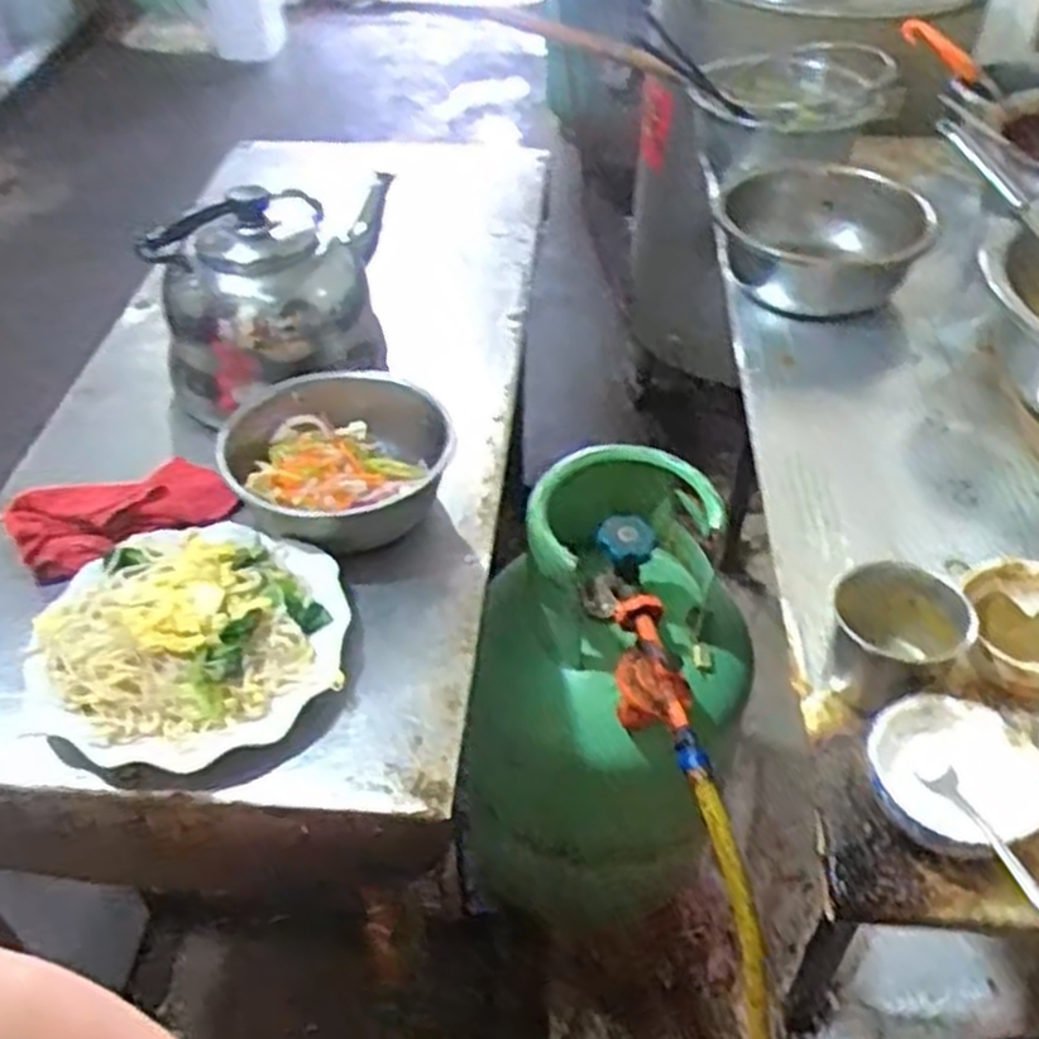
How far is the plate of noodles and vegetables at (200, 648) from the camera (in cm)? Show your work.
Endpoints: (29, 648), (343, 648)
Actual size ≈ 23.8 cm
Size in pixels = 343 - 29 = 314 px
Focal length ≈ 1010 px
Depth = focal length · actual size / size in pixels = 1010 · 23.8 / 314 = 76.6 cm
